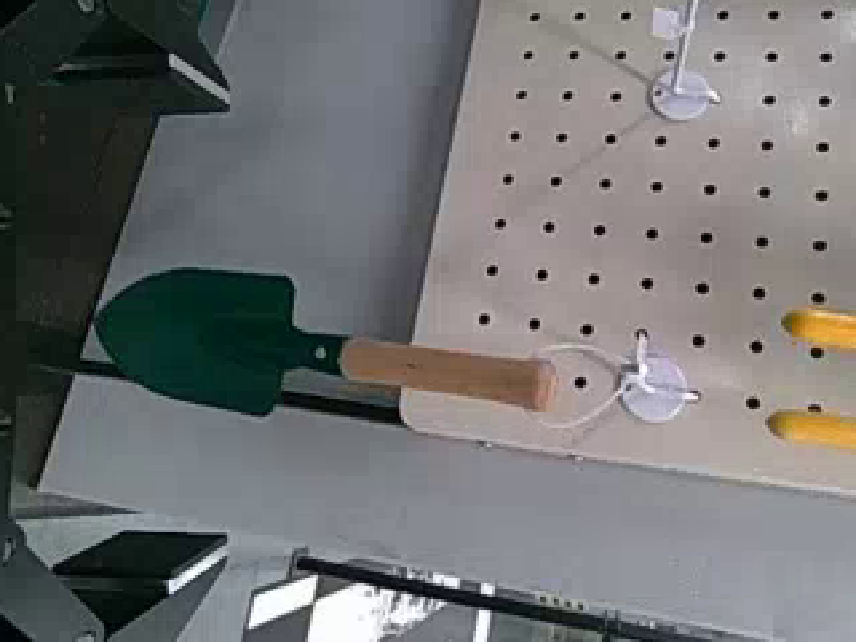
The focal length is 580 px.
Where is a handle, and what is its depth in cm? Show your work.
Pixel: (514, 381)
Edge pixels: (340, 361), (555, 388)
Span in pixels = √((555 - 340)² + (388 - 361)²) = 217 px
Physical span ≈ 8.5 cm
Depth = focal length · physical span / span in pixels = 580 · 8.5 / 217 = 22.7 cm
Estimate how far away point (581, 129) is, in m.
0.345
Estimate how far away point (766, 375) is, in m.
0.291
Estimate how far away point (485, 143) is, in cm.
35.4
